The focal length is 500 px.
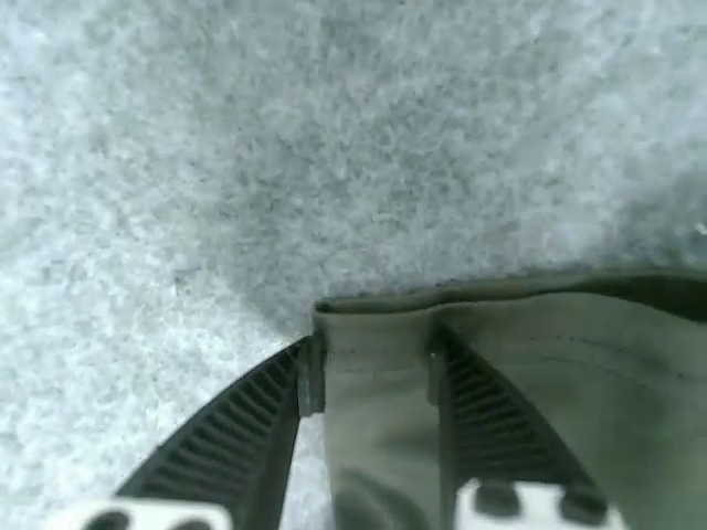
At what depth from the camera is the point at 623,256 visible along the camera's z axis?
0.117m

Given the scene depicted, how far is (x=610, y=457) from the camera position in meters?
0.127

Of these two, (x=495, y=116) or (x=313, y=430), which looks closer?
(x=495, y=116)

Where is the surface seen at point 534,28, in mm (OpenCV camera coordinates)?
(37, -48, 101)

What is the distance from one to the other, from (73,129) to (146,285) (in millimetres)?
38

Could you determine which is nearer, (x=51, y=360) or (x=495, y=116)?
(x=495, y=116)

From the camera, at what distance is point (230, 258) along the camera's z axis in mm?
118

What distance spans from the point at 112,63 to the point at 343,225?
0.059 metres

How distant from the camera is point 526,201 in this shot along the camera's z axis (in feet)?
0.372

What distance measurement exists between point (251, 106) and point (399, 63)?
0.032 metres

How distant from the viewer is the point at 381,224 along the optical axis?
0.115 meters

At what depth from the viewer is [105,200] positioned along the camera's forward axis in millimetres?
113

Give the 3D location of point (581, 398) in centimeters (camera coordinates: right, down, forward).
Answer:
(5.7, 3.2, 12.3)

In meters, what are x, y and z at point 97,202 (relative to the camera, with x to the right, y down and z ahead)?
(-0.057, -0.014, 0.113)

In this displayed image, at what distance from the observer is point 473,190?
0.369ft

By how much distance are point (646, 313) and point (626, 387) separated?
20 mm

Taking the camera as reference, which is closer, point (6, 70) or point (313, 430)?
point (6, 70)

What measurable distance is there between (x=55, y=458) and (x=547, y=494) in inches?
5.10

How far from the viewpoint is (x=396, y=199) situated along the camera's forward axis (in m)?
0.113

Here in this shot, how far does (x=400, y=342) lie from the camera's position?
0.120 m

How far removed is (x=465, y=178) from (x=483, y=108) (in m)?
0.015
